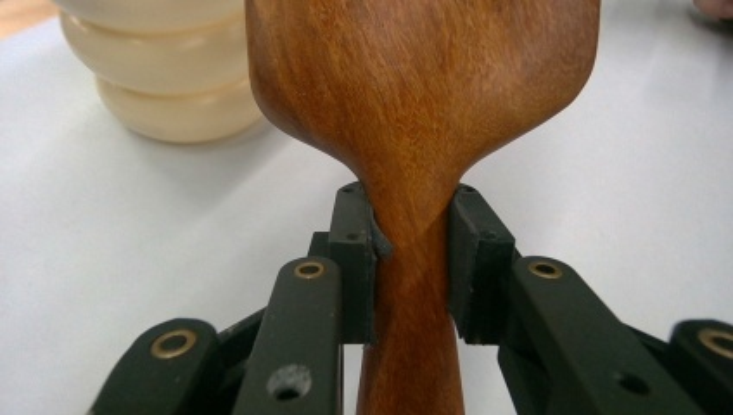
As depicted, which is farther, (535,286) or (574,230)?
(574,230)

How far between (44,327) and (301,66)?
0.516 ft

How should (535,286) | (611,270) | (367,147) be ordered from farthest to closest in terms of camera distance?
(611,270) > (367,147) > (535,286)

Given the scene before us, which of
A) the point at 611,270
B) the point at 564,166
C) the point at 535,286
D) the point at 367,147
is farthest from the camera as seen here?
the point at 564,166

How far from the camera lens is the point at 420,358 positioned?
0.09 m

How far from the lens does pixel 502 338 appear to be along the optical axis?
0.08m

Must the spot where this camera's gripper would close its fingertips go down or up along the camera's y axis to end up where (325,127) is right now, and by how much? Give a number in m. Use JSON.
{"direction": "up", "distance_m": 0.021}

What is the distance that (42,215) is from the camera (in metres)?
0.18

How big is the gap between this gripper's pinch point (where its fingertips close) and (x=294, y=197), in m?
0.10

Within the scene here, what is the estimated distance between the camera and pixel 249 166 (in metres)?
0.21

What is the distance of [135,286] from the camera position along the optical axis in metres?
0.17

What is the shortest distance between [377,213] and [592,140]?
21.1 cm

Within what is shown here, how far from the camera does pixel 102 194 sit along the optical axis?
0.19 meters

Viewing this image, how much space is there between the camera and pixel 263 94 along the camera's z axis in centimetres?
9.0

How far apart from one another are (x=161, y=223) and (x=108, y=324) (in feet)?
0.17

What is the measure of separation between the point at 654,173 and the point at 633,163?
0.041 feet

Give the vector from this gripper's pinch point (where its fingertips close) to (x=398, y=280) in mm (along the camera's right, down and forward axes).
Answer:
(-2, 15, -22)

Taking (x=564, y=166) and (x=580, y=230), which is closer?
(x=580, y=230)

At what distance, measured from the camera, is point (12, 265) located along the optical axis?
16.7cm

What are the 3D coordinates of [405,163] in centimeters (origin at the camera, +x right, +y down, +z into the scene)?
(0.9, -1.1, 8.9)

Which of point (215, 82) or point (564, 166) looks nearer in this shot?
point (215, 82)

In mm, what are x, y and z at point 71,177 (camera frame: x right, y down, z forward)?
(-155, -16, 196)

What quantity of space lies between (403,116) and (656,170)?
221mm

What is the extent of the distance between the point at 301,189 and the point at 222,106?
0.198ft

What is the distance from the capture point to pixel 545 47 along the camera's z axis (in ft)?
0.28

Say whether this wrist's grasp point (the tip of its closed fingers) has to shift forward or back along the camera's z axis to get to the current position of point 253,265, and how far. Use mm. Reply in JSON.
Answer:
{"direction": "forward", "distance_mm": 63}

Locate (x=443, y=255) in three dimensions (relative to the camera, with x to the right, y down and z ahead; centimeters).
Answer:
(1.9, 1.1, 9.2)
